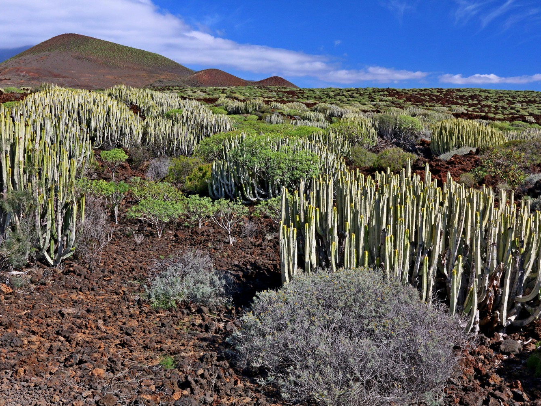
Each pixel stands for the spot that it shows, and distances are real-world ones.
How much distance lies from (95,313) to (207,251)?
81.6 inches

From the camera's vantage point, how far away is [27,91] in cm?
2120

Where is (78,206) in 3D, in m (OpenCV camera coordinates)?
(-2.64, 0.05, 5.54)

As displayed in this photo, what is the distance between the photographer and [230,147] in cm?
899

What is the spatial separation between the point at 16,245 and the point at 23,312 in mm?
1082

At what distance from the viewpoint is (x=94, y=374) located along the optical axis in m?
2.99

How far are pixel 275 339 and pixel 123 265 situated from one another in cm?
283

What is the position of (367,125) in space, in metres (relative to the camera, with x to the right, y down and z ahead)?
(3.95, -3.16, 16.35)

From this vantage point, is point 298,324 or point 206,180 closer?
point 298,324

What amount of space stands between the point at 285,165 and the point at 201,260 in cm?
340

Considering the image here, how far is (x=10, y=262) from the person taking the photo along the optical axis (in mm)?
4612

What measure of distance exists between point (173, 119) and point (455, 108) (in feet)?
89.7

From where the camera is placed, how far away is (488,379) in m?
3.08

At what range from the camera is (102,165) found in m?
10.5

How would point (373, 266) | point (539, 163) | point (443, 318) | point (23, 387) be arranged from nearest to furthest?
point (23, 387)
point (443, 318)
point (373, 266)
point (539, 163)

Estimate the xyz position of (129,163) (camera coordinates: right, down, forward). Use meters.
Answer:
(-4.03, -1.12, 11.47)

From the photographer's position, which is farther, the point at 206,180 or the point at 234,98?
the point at 234,98

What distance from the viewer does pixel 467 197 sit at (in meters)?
4.49

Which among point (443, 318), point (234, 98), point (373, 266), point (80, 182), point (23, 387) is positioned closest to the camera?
point (23, 387)

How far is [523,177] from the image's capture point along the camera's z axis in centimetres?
942

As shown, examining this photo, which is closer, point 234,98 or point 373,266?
point 373,266

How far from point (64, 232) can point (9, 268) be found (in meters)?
0.74

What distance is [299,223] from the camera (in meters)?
4.71
